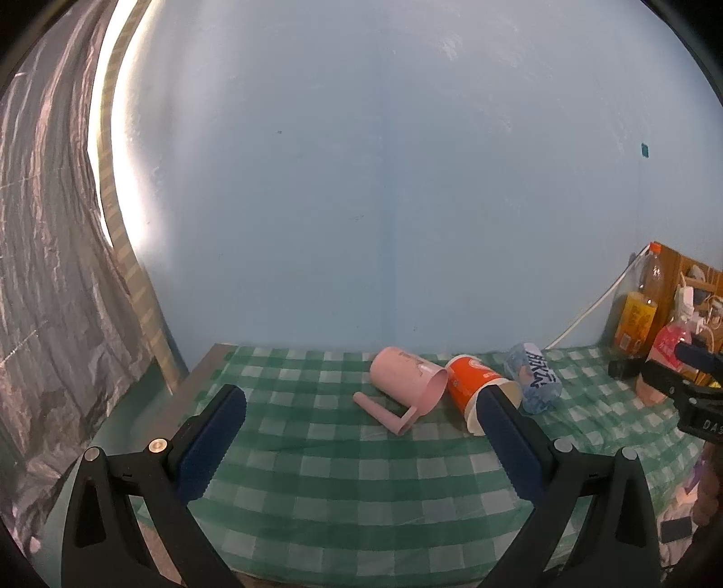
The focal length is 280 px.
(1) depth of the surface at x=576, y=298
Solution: The surface at x=576, y=298 sits about 438 millimetres away.
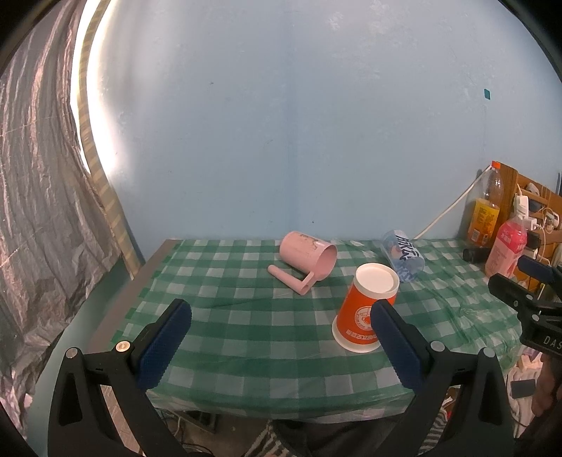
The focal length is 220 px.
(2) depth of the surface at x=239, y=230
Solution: The surface at x=239, y=230 sits about 542 millimetres away.
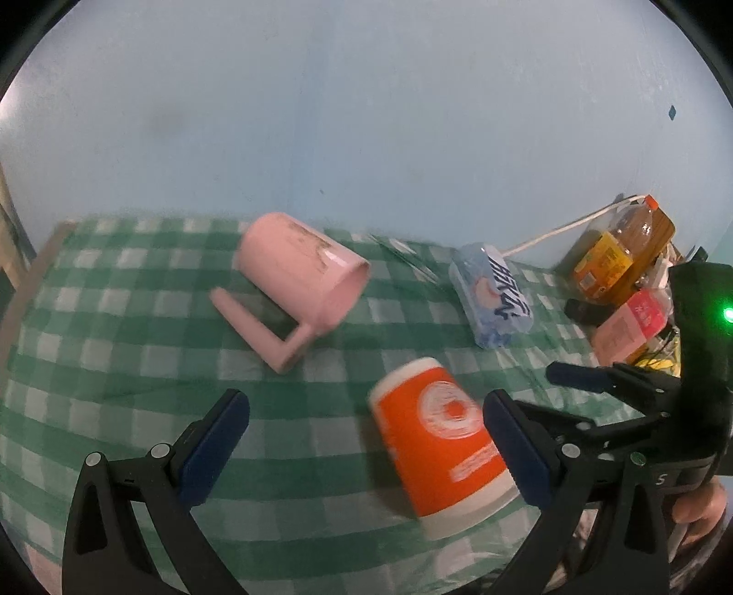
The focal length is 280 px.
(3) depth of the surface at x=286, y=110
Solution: The surface at x=286, y=110 sits about 218 millimetres away.
